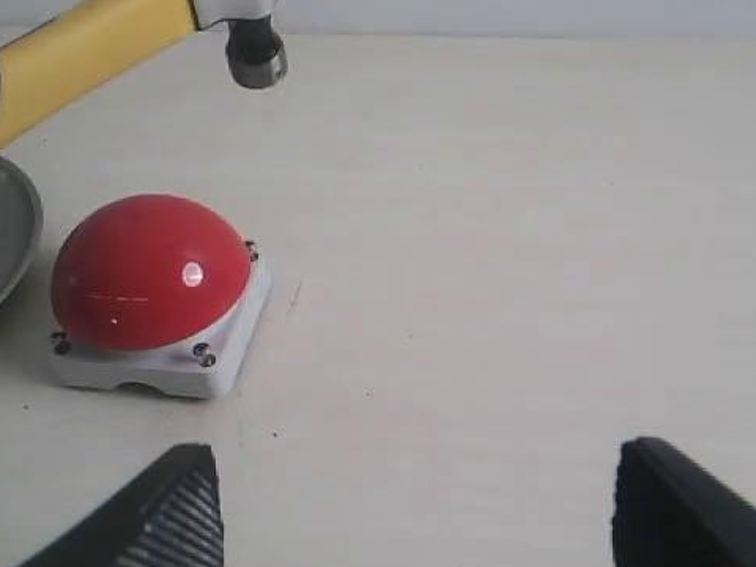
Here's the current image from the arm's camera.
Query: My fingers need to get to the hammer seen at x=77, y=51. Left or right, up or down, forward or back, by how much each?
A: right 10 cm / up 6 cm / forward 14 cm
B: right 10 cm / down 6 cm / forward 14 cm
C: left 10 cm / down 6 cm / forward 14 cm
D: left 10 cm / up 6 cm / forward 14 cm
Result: D: left 10 cm / up 6 cm / forward 14 cm
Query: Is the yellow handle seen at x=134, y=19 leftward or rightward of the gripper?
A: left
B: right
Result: A: left
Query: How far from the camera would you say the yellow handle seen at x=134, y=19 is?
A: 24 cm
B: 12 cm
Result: A: 24 cm
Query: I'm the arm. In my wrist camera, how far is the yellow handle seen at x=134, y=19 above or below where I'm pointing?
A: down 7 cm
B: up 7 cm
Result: B: up 7 cm
